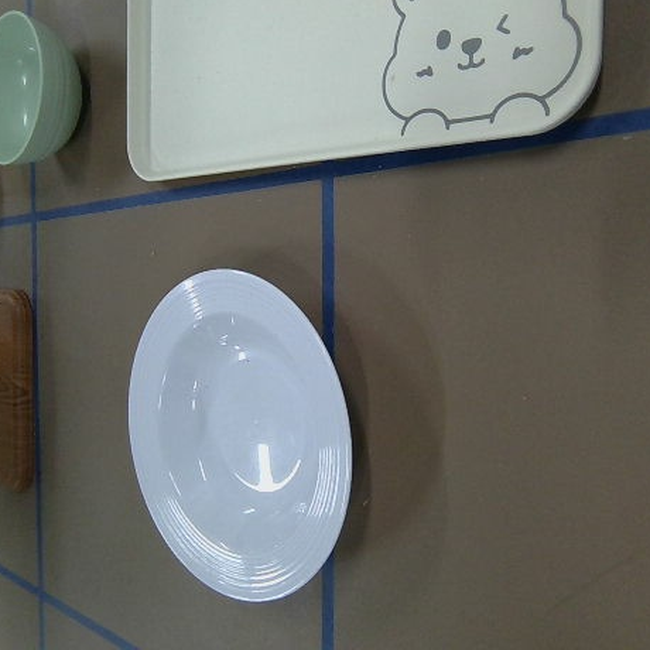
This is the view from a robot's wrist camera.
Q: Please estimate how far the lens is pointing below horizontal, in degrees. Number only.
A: 49
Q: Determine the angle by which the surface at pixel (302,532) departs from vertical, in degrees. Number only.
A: 70
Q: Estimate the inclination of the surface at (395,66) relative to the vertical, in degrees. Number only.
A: 89
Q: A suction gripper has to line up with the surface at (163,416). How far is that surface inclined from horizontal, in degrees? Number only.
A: 26
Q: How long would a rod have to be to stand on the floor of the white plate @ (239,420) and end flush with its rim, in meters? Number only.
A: 0.03
